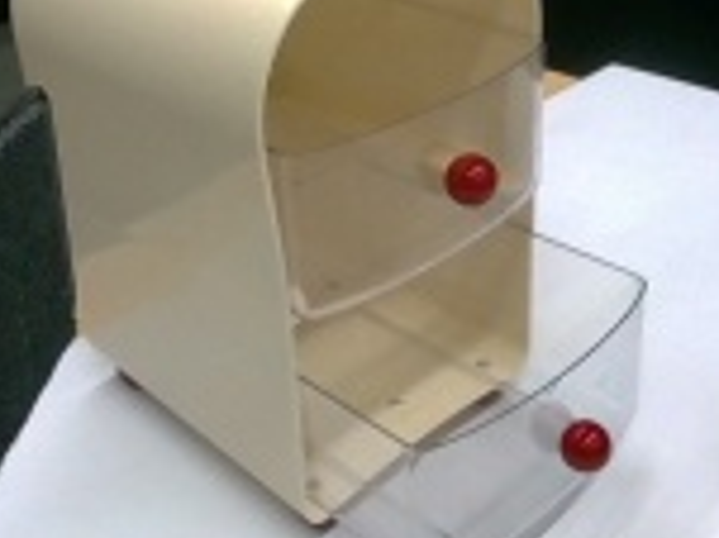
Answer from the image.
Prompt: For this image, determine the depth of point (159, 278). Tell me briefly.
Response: About 38.5 centimetres from the camera.

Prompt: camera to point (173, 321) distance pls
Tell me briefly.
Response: 39.2 centimetres, roughly.

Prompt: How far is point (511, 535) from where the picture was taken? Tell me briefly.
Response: I'd estimate 36.0 centimetres.

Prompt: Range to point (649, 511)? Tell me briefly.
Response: Its depth is about 39.0 centimetres.

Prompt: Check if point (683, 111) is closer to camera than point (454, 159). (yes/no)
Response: no

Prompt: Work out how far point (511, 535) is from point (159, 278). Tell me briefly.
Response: Roughly 15.5 centimetres in a straight line.

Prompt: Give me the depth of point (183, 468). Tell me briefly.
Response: Maybe 43.3 centimetres.

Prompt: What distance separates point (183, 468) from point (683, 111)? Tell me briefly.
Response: My estimate is 43.1 centimetres.

